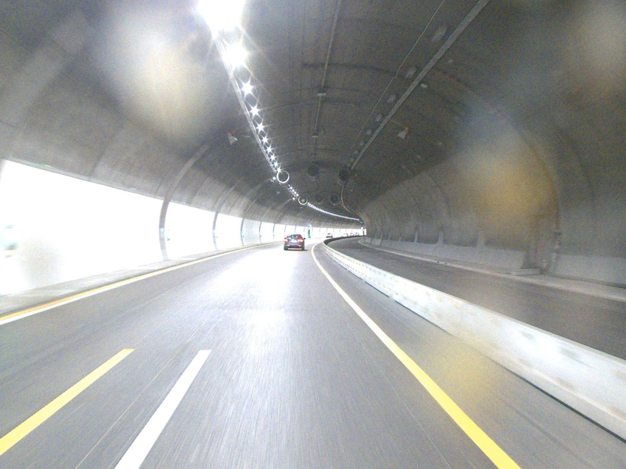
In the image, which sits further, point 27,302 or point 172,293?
point 172,293

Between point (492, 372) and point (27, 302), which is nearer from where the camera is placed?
point (492, 372)

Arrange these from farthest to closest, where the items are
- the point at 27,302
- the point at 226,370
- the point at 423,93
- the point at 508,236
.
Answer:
the point at 508,236 > the point at 423,93 > the point at 27,302 > the point at 226,370

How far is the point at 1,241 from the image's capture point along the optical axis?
1513cm

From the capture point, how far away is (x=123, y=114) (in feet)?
66.8

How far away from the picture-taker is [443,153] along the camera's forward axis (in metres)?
35.0

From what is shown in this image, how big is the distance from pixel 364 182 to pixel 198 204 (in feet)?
94.7

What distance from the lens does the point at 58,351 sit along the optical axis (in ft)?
26.9

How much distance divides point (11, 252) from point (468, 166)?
2353 centimetres

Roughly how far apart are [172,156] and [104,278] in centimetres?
1082

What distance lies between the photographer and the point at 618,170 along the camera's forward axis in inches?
773

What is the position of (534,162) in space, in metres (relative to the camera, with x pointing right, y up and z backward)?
(8.56, 2.65, -25.32)

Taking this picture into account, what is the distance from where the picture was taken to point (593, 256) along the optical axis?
848 inches

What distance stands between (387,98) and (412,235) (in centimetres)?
2632

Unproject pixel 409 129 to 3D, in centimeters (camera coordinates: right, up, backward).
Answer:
(527, 545, -3565)

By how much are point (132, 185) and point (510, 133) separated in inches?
596

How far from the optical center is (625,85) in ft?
55.4

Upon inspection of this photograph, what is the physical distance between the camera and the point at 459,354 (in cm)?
848

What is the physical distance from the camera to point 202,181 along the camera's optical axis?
133 feet

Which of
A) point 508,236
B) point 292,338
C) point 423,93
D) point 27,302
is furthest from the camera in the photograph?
point 508,236

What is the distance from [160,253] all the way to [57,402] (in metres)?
27.8

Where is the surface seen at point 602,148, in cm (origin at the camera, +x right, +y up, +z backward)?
(881, 249, -2004)

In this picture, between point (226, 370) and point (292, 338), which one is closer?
point (226, 370)
